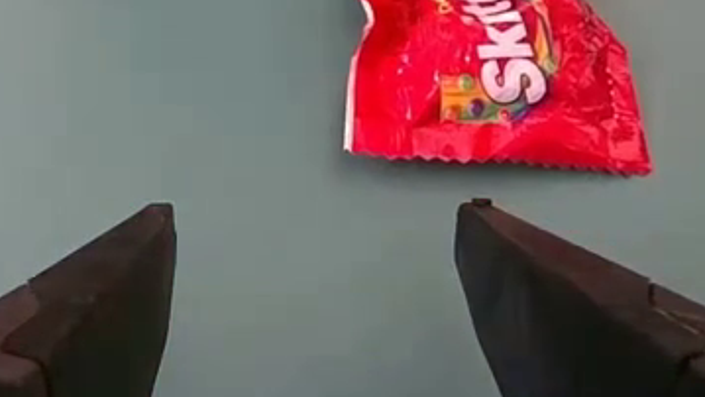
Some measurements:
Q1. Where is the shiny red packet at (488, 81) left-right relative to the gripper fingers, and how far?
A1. right by 4 centimeters

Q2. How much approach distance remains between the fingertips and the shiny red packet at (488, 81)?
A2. 4 centimeters

